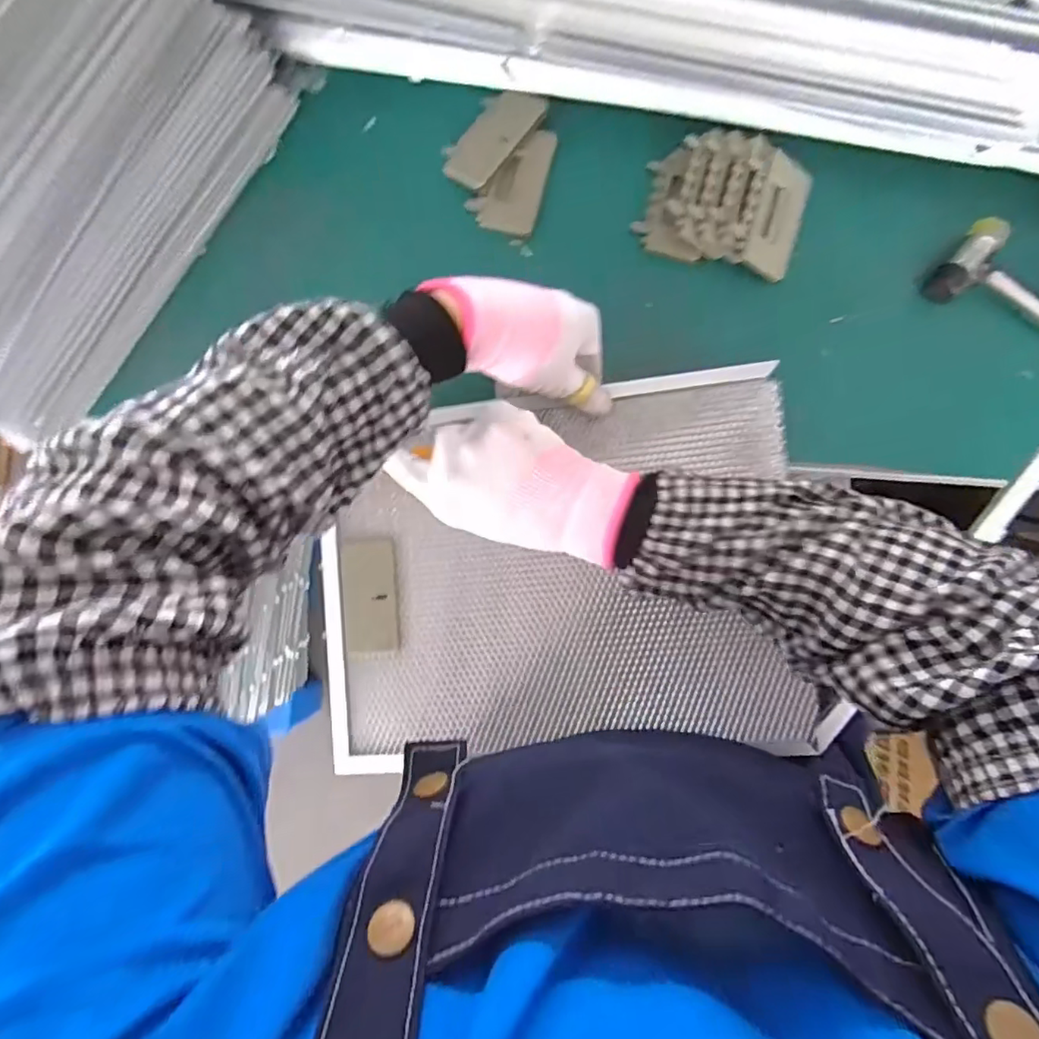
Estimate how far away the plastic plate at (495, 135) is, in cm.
45.7
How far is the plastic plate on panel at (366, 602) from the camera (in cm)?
44.5
